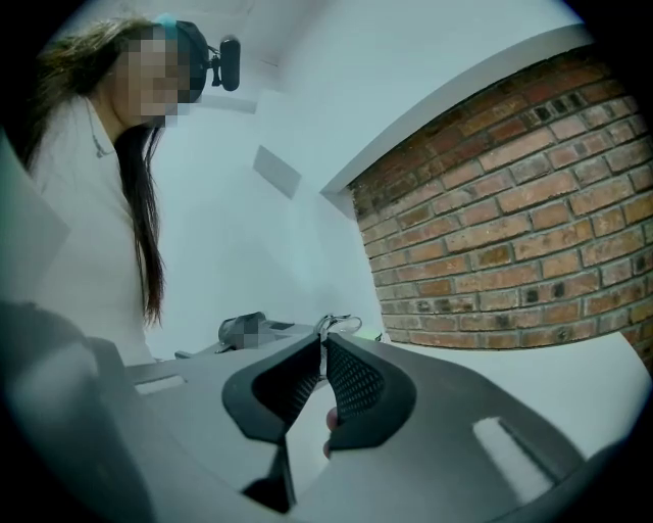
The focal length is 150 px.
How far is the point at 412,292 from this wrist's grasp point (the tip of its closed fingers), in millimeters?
498

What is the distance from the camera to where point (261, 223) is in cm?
57.8

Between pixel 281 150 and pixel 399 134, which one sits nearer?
pixel 399 134

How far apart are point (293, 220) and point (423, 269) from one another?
0.53m

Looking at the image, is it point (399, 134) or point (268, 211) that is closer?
point (399, 134)

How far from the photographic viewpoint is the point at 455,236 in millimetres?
365

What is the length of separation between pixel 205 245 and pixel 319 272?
437 millimetres

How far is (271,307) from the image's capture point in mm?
531

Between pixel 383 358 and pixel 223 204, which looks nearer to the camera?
pixel 383 358

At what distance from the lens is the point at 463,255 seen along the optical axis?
0.35m

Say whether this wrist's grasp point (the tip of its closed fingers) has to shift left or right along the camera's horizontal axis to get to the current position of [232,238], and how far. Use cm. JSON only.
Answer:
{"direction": "left", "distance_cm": 35.0}

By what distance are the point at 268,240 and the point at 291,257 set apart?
0.366 ft

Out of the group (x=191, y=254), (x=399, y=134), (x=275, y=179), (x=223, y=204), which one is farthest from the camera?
(x=275, y=179)

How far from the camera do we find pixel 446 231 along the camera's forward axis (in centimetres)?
38.4

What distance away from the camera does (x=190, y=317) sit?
1.296 feet

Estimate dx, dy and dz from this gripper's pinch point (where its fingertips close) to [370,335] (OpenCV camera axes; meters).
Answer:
(0.105, 0.117, 0.210)

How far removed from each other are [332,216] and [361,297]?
1.160ft

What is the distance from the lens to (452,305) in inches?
15.03

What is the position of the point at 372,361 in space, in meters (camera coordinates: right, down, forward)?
(0.023, 0.050, 0.067)

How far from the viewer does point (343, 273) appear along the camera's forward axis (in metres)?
0.59

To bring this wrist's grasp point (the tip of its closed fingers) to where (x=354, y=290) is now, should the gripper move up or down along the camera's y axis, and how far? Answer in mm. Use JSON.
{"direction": "down", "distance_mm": 69}

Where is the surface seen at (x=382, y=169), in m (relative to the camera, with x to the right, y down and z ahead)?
(0.213, -0.351, 0.528)

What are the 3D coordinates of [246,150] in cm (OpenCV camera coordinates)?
(-39.6, -53.4, 61.1)

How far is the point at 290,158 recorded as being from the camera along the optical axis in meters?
0.56

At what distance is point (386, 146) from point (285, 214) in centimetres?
45.6

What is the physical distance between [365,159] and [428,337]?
2.141 ft

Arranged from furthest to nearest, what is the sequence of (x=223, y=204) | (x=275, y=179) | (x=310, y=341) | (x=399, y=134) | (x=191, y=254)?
(x=275, y=179), (x=223, y=204), (x=191, y=254), (x=399, y=134), (x=310, y=341)
